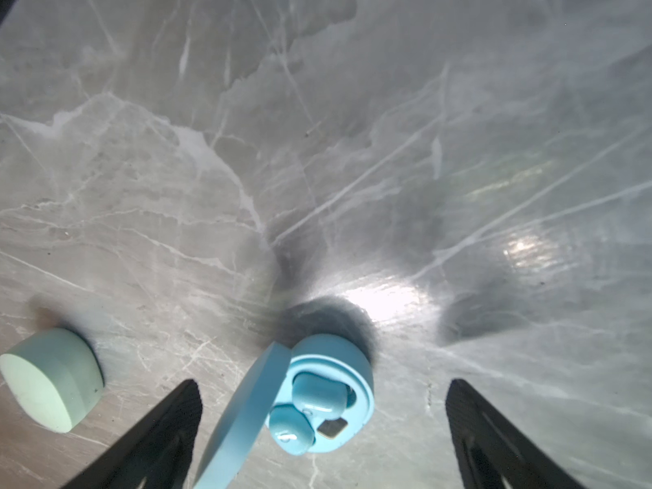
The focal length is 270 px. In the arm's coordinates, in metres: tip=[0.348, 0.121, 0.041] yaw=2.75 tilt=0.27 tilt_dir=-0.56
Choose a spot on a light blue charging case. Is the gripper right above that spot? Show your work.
Light blue charging case: pixel (303, 391)
Going straight down, the gripper lands at: (326, 369)
Error right in the image: about -0.008 m
Error up in the image: about -0.005 m
Image right, in the arm's axes = (cos(yaw), sin(yaw)) = (cos(2.75), sin(2.75)) = (-0.924, 0.382)
Image up, in the arm's axes = (-sin(yaw), cos(yaw)) = (-0.382, -0.924)
Move = error right * image right + error up * image up = -0.008 * (-0.924, 0.382) + (-0.005) * (-0.382, -0.924) = (0.009, 0.002) m
Target = tip + move = (0.348, 0.121) + (0.009, 0.002) = (0.357, 0.123) m
Length of the move = sqrt(0.009^2 + 0.002^2) = 0.009 m
Lined up (within 0.02 m)? 0.009 < 0.02, so yes
